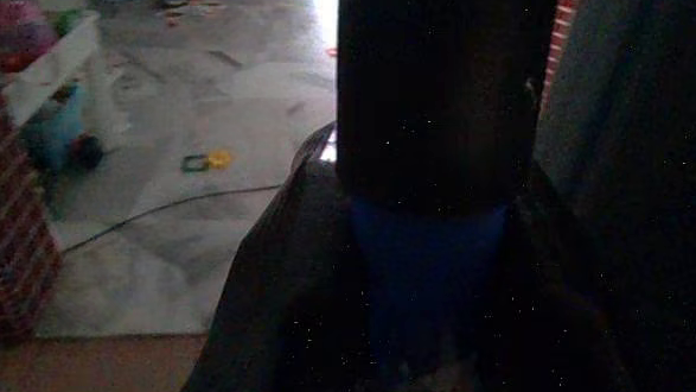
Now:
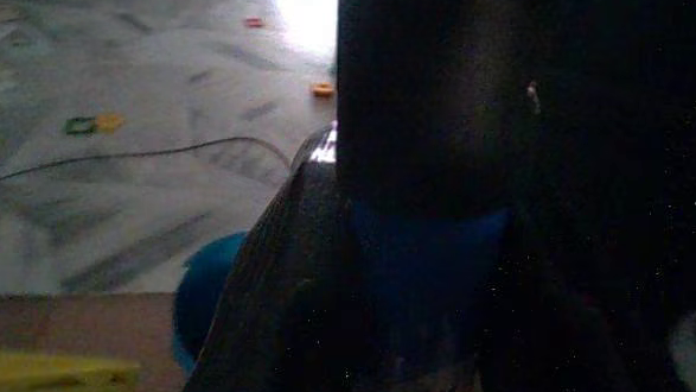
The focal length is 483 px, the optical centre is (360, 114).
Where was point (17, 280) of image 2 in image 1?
[163, 318]
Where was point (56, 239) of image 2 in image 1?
[191, 277]
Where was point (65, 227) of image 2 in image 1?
[198, 265]
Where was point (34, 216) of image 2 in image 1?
[169, 254]
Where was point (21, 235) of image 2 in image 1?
[161, 273]
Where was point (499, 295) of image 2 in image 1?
on the gripper
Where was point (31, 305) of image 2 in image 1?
[179, 343]
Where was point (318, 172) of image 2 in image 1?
on the gripper
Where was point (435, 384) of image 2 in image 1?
on the gripper
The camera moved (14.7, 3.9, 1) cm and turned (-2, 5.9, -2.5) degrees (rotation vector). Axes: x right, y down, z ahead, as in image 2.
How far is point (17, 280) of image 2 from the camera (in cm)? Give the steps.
Match in image 1: (163, 318)
Lens distortion: small
Without the rotation = (163, 318) rotated by (2, -5.9, 2.5) degrees = (97, 298)
Parallax in x = 97 - 17 = 80 px
Pixels from centre = 97 - 360 = -263 px
Depth = (focal length * move right - pixels from centre * move ahead) / parallax = (483 * 14.7 - (-263) * 1) / 80 = (7100.1 - (-263)) / 80 = 7363.1 / 80 = 92.0 cm
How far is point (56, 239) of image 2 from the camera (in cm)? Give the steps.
Match in image 1: (191, 277)
Lens distortion: small
Without the rotation = (191, 277) rotated by (2, -5.9, 2.5) degrees = (128, 256)
Parallax in x = 128 - 56 = 72 px
Pixels from centre = 128 - 360 = -232 px
Depth = (focal length * move right - pixels from centre * move ahead) / parallax = (483 * 14.7 - (-232) * 1) / 72 = (7100.1 - (-232)) / 72 = 7332.1 / 72 = 101.8 cm
